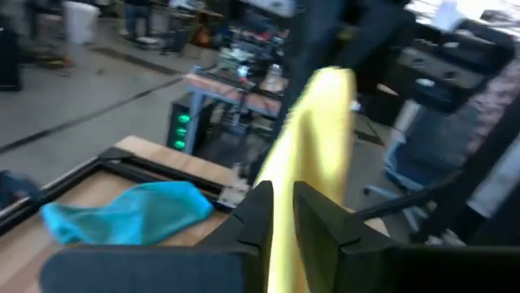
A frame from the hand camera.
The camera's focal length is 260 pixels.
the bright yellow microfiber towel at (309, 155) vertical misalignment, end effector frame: Up 0.4 inches.
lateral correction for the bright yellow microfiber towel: Right 0.5 inches.
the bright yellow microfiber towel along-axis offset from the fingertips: 0.9 inches.
